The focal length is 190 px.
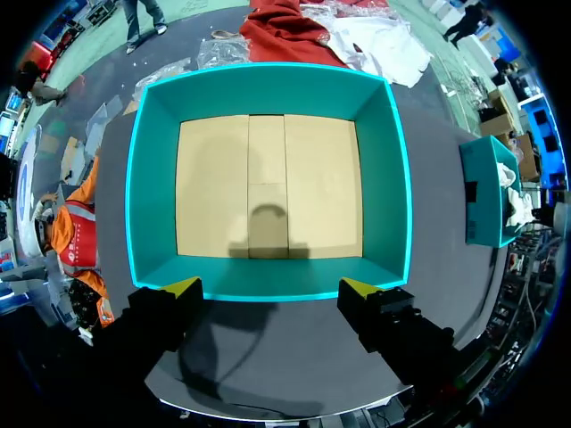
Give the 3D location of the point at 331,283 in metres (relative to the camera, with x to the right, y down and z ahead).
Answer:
(0.067, 0.089, 0.223)

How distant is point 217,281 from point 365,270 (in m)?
0.212

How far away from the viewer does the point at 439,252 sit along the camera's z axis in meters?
0.346

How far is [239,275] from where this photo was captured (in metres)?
0.249

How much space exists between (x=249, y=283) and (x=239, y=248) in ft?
0.352

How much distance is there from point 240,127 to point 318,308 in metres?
0.379

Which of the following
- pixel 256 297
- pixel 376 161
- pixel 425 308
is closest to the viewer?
pixel 256 297

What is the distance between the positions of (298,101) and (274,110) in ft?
0.165

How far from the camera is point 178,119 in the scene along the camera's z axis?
0.304 metres

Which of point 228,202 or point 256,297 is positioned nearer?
point 256,297

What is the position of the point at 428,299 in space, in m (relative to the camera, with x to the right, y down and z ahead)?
(0.402, 0.231, 0.347)

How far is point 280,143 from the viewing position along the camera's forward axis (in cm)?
32.6

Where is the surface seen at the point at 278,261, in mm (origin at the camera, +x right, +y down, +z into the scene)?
(0, 82, 313)

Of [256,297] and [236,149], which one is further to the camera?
[236,149]

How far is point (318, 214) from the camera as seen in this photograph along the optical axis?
331mm

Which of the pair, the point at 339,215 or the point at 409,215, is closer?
the point at 409,215

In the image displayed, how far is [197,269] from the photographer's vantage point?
0.258m

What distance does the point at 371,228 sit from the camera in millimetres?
302

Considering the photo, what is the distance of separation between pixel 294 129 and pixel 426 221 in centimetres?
36.0

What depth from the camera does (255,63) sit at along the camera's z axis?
0.193 meters

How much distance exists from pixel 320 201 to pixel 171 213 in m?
0.274

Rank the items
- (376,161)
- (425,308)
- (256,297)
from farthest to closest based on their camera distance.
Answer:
(425,308) → (376,161) → (256,297)

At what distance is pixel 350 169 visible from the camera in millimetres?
332
